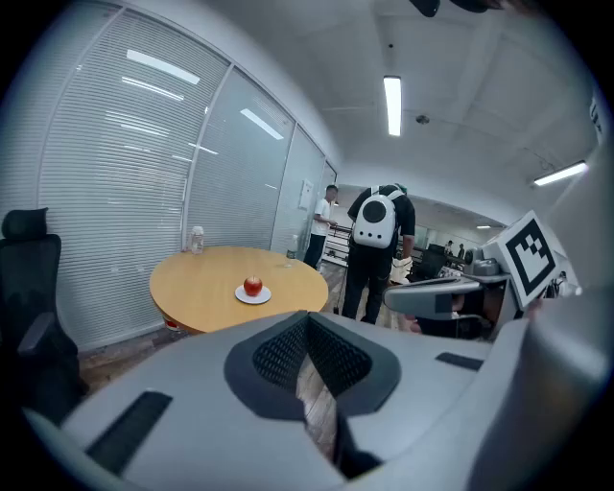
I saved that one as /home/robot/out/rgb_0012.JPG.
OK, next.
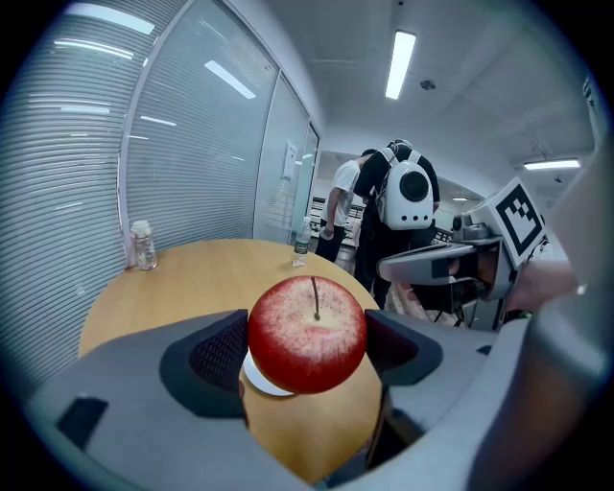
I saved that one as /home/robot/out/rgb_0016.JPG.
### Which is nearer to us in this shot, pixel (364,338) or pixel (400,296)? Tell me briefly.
Closer: pixel (364,338)

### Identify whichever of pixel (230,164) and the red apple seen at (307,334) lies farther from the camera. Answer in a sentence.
Pixel (230,164) sits farther back.

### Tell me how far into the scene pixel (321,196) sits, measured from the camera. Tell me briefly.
Looks like 3.64 m.

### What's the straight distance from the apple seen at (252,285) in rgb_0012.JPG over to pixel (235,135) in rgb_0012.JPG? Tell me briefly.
Looks like 1.30 m.

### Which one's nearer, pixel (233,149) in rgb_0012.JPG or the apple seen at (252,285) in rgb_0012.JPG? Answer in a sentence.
That's the apple seen at (252,285) in rgb_0012.JPG.

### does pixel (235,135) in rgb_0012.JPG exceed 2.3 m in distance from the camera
no

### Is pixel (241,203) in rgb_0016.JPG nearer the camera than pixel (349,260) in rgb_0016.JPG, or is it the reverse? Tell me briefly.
Pixel (241,203) in rgb_0016.JPG, by the look of it.

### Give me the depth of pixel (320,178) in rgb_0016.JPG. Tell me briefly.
Around 3.51 m.

